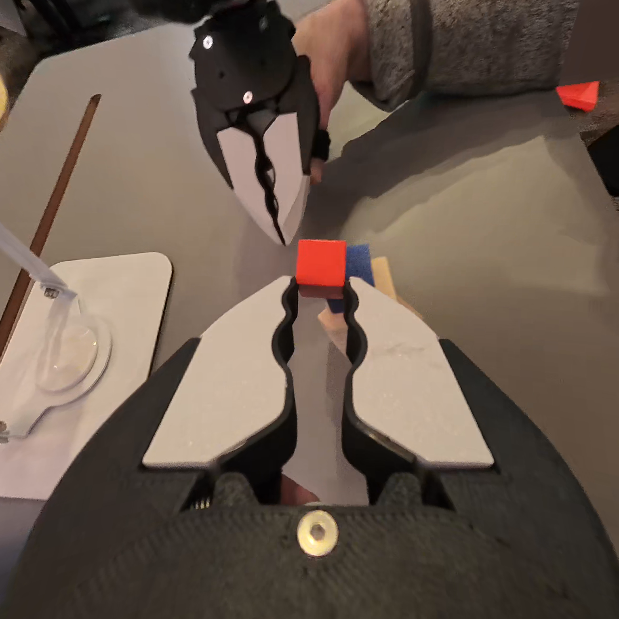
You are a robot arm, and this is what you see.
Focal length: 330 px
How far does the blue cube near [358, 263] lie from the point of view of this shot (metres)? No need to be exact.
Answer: 0.16
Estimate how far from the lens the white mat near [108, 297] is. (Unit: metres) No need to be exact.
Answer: 0.34
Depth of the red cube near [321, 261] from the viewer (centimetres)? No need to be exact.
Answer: 13
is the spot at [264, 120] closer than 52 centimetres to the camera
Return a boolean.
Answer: True
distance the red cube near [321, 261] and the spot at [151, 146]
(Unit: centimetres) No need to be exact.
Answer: 41
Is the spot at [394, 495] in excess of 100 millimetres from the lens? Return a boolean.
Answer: False
